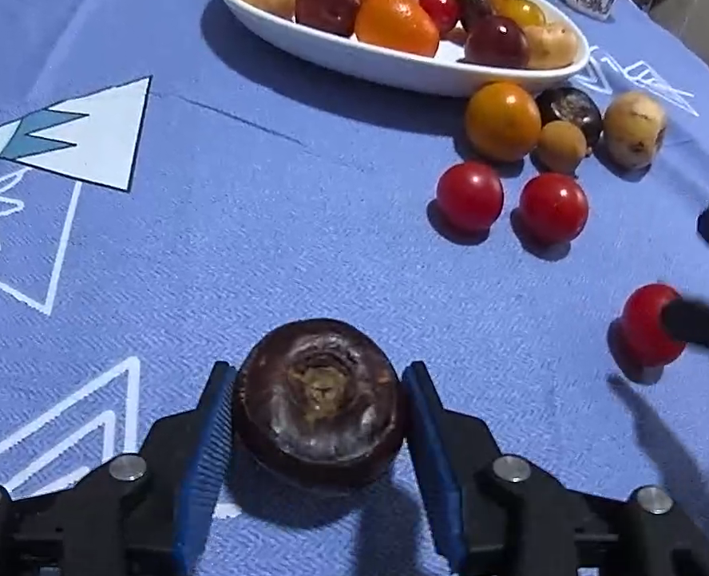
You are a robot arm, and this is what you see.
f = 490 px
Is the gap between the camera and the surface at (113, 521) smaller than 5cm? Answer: no
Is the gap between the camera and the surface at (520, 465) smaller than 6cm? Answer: no
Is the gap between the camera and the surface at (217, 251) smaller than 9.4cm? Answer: no
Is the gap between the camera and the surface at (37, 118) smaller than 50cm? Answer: yes
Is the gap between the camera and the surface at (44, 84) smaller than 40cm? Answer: yes
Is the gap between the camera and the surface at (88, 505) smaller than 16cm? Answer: yes
